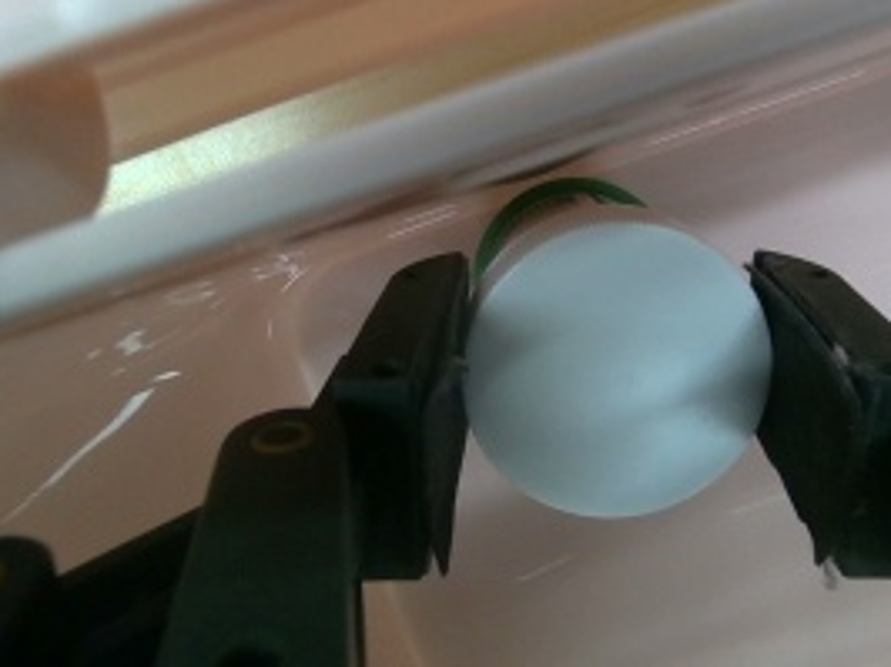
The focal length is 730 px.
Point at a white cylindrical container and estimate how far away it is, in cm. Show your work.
Position in the image: (621, 340)
Edge pixels: (470, 346), (768, 346)
Size in the image = 768 − 470 = 298 px
True size ≈ 3.8 cm
Depth = focal length × true size ÷ size in the image = 730 × 3.8 ÷ 298 = 9.3 cm
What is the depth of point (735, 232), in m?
0.159
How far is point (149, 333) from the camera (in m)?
0.161
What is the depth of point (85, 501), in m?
0.166
